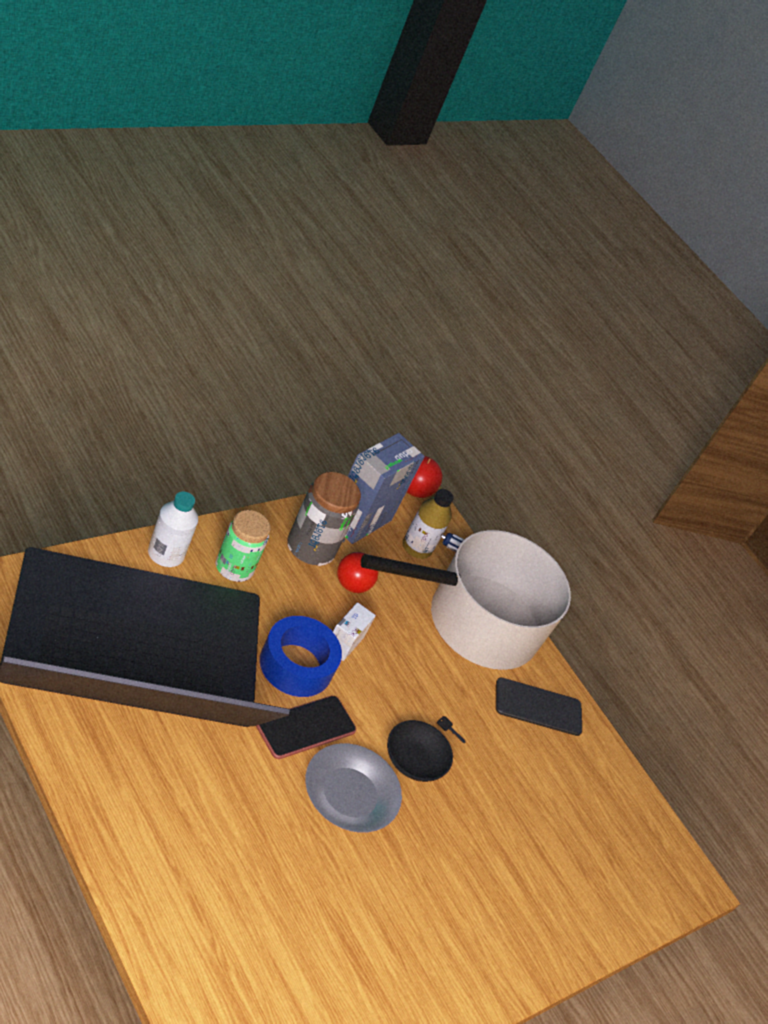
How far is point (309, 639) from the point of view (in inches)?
80.44

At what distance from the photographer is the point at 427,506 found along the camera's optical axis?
2216 mm

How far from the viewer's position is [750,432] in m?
3.567

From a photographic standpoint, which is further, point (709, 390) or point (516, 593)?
point (709, 390)

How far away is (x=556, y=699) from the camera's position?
2.153 meters

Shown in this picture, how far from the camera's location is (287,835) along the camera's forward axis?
182.8 centimetres

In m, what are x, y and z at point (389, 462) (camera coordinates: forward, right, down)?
(2.164, 0.009, -0.080)

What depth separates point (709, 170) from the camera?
4.852 m

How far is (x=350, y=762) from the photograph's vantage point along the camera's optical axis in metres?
1.935

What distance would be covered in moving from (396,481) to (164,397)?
4.722 feet

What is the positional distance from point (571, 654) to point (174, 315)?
142.3cm

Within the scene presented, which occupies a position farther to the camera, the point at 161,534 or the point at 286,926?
the point at 161,534

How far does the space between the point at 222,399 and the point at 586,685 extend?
47.12 inches

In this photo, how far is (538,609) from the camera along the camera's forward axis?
2.258m

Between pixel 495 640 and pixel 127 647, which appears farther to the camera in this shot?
pixel 495 640

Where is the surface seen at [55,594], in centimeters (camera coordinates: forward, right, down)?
(195.3, -47.6, 12.0)

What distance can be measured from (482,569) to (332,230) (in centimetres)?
223.9
